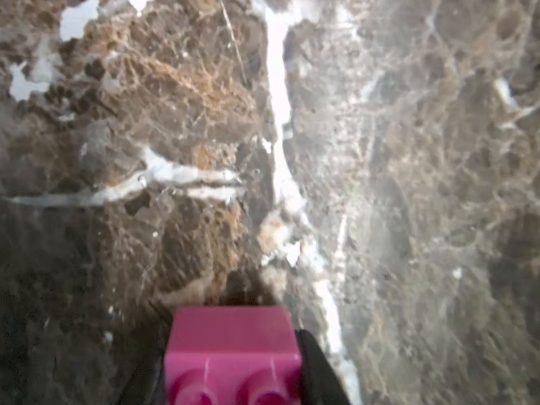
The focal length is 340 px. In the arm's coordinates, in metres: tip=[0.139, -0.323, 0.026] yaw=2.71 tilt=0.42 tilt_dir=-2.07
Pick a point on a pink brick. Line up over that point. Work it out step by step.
Pink brick: at (234, 379)
Going straight down, the gripper lands at: (225, 346)
Error right in the image ≈ 0.001 m
Error up in the image ≈ 0.002 m
Image right, in the arm's axes = (cos(yaw), sin(yaw)) = (cos(2.71), sin(2.71)) = (-0.908, 0.418)
Image up, in the arm's axes = (-sin(yaw), cos(yaw)) = (-0.418, -0.908)
Move = error right · image right + error up · image up = 0.001 · (-0.908, 0.418) + 0.002 · (-0.418, -0.908) = (-0.002, -0.001) m
Goal = tip + move = (0.139, -0.323) + (-0.002, -0.001) = (0.137, -0.324) m
Length of the move = √((-0.002)² + (-0.001)²) = 0.002 m
Lined up already (within 0.02 m)? 0.002 < 0.02, so yes
